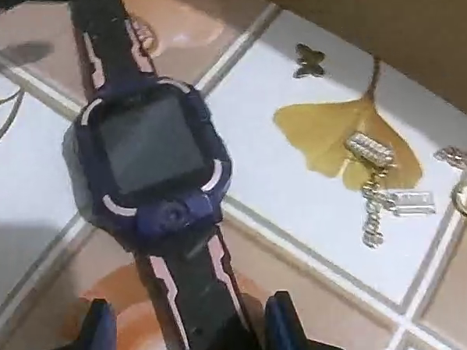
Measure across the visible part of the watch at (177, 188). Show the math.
Physical span ≈ 3.8 cm
Edge pixels: (89, 207), (229, 178)
Span in the image = √((229 - 89)² + (207 - 178)²) = 143 px
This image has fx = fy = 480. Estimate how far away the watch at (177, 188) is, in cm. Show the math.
Distance from the camera = focal length · physical span / span in the image = 480 · 3.8 / 143 = 12.8 cm
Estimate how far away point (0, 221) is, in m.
0.132
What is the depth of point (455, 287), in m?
0.116
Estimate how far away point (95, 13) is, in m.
0.158
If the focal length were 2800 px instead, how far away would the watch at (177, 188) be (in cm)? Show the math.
Distance from the camera = focal length · physical span / span in the image = 2800 · 3.8 / 143 = 74.4 cm
